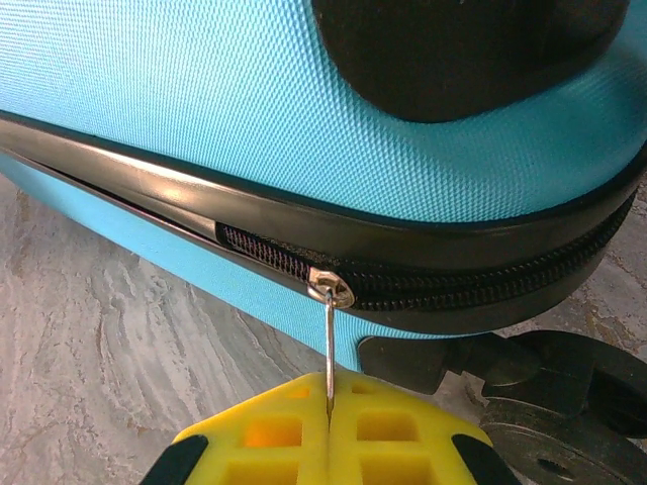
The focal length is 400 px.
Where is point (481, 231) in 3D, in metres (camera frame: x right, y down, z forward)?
(0.028, -0.002, 0.071)

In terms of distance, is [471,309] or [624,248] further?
[624,248]

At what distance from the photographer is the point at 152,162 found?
9.7 centimetres

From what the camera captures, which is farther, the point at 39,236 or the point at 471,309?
the point at 39,236

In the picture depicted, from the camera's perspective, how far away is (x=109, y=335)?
225 mm

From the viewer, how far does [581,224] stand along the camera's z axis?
0.248 feet

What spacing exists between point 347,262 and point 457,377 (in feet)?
0.455

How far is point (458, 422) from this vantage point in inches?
2.63

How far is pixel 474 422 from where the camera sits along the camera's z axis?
0.590 feet

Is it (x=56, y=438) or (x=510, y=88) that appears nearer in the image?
(x=510, y=88)

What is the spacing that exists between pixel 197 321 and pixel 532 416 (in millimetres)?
172

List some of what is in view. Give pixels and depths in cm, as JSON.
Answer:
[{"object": "slider", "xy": [332, 286], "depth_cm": 8.6}]

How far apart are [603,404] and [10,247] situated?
34.9 cm

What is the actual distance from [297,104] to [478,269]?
0.153 feet

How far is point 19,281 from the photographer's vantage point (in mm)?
255

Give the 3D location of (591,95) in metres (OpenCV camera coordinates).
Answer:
(0.043, -0.024, 0.063)

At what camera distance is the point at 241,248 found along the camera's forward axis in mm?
99

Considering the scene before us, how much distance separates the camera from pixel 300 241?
0.283 feet
